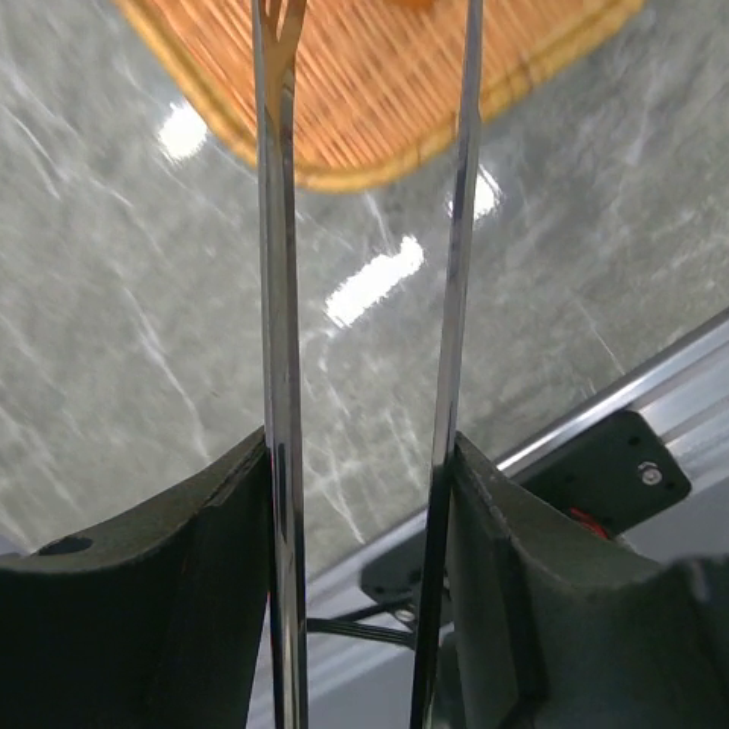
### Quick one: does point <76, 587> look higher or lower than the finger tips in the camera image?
lower

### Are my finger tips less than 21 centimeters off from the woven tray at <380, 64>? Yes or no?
yes

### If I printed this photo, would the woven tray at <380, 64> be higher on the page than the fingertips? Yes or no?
yes

